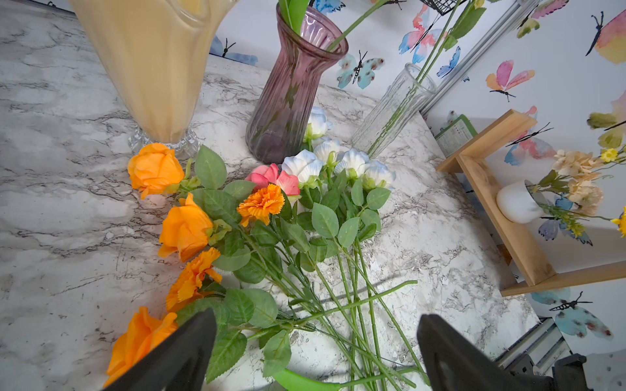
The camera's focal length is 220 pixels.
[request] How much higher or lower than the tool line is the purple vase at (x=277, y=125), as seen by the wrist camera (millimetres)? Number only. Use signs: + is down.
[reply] -28
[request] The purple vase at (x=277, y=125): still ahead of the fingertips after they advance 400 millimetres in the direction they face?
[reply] no
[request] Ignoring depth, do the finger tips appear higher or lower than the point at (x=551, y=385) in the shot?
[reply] higher
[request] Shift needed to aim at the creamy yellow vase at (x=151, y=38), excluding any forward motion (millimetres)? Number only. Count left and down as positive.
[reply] (137, -117)
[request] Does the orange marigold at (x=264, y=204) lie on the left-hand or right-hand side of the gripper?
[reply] left
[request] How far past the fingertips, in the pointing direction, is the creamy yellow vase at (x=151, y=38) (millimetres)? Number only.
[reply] 157
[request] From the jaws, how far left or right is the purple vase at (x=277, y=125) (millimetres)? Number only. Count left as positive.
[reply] 61
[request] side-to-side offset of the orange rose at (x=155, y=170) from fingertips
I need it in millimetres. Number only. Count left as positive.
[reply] 205
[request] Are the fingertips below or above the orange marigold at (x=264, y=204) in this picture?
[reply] below
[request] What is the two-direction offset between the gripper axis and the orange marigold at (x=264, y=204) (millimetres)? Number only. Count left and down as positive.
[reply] (66, 44)
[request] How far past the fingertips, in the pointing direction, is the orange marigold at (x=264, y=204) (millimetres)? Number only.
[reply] 185
